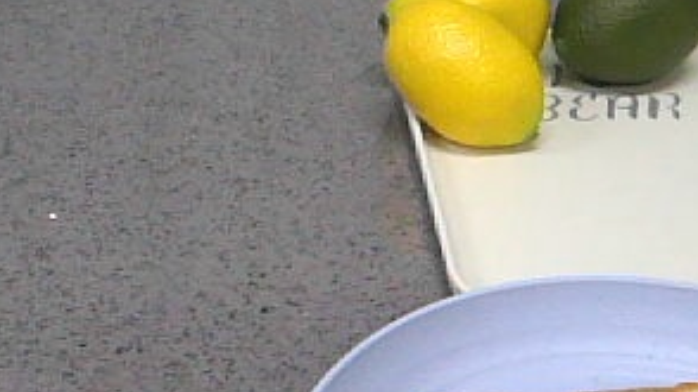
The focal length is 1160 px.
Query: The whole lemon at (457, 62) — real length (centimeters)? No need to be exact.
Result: 8 centimeters
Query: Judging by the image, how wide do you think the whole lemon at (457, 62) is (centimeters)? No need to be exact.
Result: 5 centimeters
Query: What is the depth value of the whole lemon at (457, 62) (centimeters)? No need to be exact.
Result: 51 centimeters
